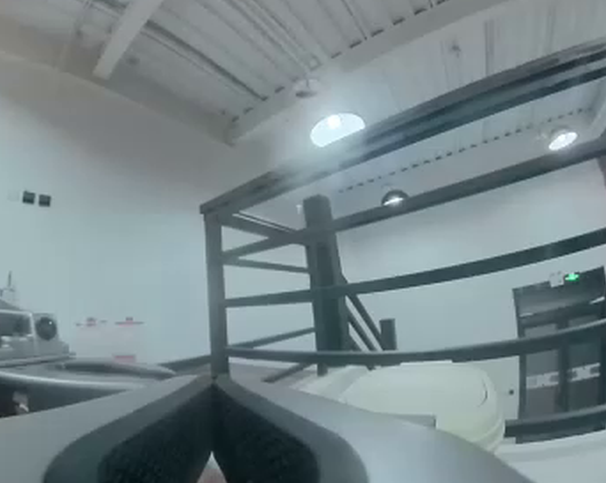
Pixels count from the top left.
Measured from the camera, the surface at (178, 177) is 2.6 m away.
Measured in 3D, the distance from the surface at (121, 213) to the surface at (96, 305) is 0.8 m.
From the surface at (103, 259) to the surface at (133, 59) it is 2.3 m.
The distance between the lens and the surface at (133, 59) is 2.2 m.
